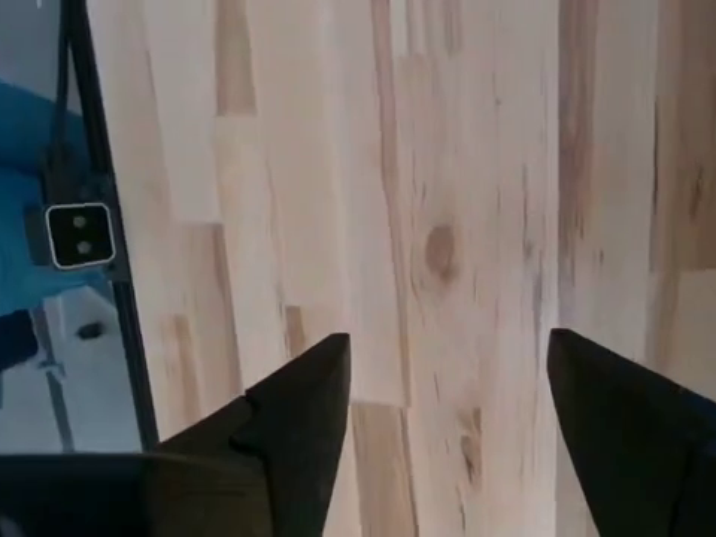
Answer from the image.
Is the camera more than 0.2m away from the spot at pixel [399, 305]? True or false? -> true
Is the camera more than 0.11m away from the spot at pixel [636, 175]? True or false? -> true
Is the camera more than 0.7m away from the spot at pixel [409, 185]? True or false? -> false
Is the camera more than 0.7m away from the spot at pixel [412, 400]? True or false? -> false
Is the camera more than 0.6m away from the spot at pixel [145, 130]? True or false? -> false
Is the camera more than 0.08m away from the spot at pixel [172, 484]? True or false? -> false
